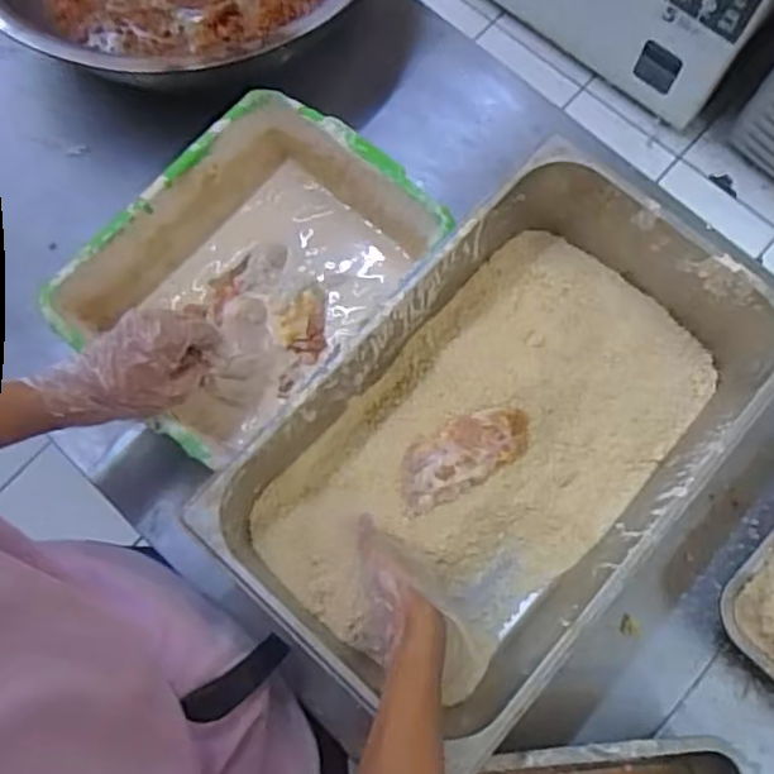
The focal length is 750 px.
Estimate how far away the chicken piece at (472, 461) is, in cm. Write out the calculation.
Edges: (400, 489), (527, 415)
Real span ≈ 15.4 cm
Apparent span = √((527 − 400)² + (489 − 415)²) = 147 px
Distance from the camera = focal length × real span / apparent span = 750 × 15.4 / 147 = 78.6 cm
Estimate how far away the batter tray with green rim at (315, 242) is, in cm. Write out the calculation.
Edges: (156, 428), (407, 176)
Real span ≈ 37.7 cm
Apparent span = √((407 − 156)² + (428 − 176)²) = 356 px
Distance from the camera = focal length × real span / apparent span = 750 × 37.7 / 356 = 79.4 cm
